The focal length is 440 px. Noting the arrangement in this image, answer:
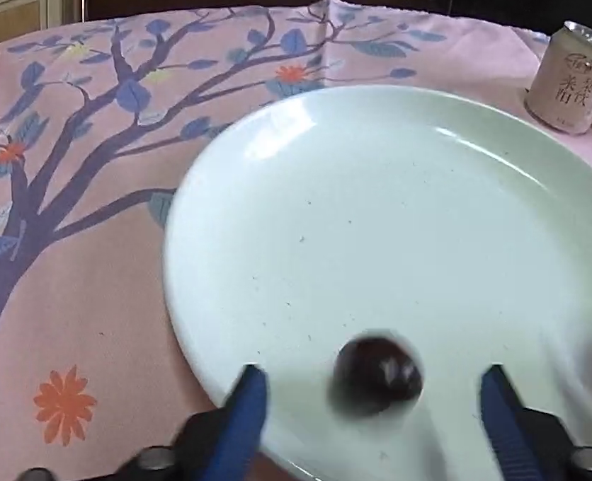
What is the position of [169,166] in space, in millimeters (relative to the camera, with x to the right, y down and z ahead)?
(-76, -44, 250)

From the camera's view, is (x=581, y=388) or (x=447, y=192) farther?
(x=447, y=192)

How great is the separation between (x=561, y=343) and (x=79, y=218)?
0.260 m

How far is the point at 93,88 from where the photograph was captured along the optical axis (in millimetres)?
314

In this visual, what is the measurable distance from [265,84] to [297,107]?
91mm

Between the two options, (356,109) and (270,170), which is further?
(356,109)

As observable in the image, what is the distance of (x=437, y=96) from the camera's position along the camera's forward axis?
268 mm

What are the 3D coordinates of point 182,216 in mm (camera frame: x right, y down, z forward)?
(-48, -10, 179)

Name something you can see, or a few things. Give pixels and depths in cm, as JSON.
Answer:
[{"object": "dark purple-brown round fruit", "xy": [377, 377], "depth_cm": 13.6}]

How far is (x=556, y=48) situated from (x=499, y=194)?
16.5 centimetres

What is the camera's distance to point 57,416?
0.152 metres

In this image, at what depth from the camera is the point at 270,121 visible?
0.237 metres

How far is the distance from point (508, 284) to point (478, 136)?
113mm

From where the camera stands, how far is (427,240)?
218 millimetres

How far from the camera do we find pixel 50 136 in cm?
27.3

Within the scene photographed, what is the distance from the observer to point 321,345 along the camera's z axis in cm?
17.3

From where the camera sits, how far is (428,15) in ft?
1.517

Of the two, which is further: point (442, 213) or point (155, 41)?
point (155, 41)
